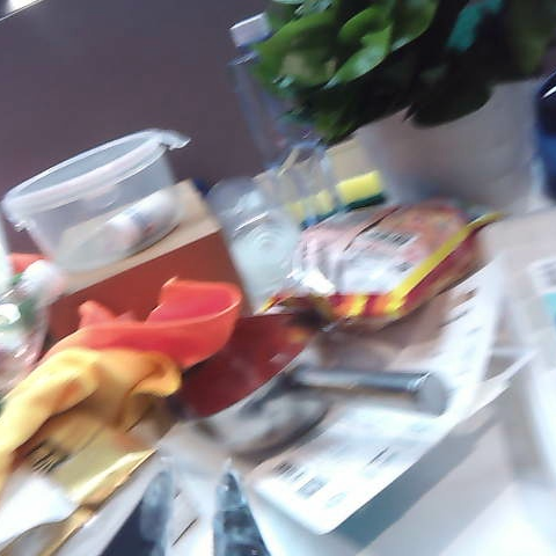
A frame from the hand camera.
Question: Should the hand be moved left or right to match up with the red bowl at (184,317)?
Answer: Left.

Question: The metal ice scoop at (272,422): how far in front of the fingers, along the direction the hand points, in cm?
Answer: 15 centimeters.

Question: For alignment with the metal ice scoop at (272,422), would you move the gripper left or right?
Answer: Right.

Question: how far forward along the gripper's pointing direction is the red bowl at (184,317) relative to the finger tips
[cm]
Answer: 25 centimeters.

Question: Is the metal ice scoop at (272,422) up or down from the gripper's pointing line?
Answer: Down.

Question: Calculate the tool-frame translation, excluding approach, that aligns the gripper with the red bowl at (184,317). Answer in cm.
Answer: 4 centimeters left, 15 centimeters down.

